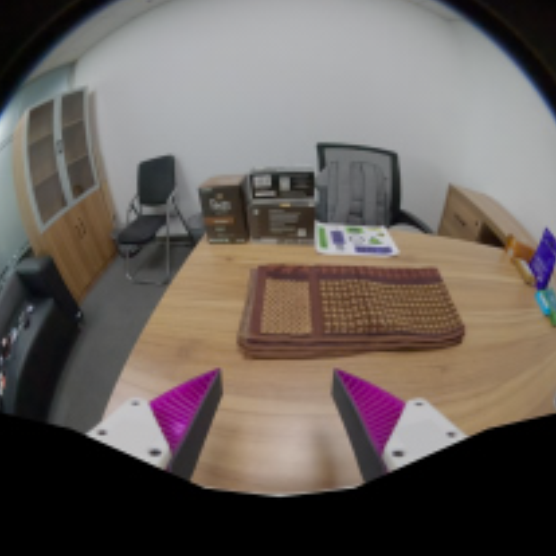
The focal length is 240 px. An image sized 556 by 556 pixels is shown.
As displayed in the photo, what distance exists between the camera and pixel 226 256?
50.2cm

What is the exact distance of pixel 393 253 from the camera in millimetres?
482

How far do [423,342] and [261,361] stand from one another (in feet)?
0.783

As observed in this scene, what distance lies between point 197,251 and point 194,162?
135.3cm

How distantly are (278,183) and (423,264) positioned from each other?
0.361 metres

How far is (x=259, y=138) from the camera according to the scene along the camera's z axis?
4.585 feet

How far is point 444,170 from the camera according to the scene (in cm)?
132.4

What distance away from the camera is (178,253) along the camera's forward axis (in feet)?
6.174

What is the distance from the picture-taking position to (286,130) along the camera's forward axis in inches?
53.11

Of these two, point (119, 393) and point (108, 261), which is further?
point (108, 261)

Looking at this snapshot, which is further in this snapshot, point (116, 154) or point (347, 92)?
point (116, 154)

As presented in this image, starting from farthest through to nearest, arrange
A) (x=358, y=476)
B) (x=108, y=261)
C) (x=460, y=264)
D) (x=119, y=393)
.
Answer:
(x=108, y=261), (x=460, y=264), (x=119, y=393), (x=358, y=476)

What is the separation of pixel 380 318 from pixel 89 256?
7.186 ft

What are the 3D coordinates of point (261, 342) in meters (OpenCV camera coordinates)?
(-0.022, 0.088, 0.313)

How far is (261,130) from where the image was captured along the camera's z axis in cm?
136.2

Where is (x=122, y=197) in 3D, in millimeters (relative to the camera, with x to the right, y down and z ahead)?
(-1439, -755, 1722)

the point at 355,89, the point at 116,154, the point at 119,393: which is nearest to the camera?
the point at 119,393

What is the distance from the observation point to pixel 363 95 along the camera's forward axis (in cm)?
110.9

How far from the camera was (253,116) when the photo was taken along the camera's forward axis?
129.8 cm

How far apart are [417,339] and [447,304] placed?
11.2 centimetres

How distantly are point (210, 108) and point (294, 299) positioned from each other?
1.577m

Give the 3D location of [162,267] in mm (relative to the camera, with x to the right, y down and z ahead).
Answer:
(-933, -92, 1741)

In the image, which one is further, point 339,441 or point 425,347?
point 425,347
